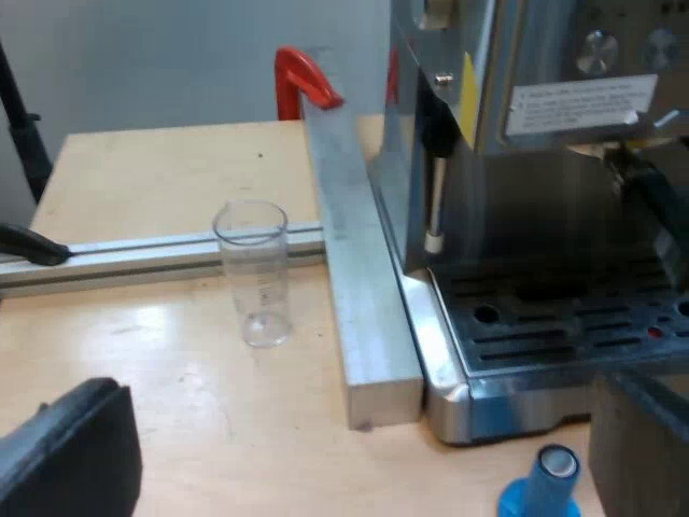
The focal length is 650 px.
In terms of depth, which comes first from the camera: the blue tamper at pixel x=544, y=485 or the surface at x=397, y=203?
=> The blue tamper at pixel x=544, y=485
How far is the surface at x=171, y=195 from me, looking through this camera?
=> 68.3 cm
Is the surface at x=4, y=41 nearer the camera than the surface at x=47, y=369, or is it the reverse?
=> The surface at x=47, y=369
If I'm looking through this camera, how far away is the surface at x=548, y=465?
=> 36.7 cm
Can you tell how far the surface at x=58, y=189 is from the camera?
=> 69.5 cm
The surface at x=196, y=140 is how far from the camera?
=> 76.6 cm
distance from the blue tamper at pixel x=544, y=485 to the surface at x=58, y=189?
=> 56.9 cm
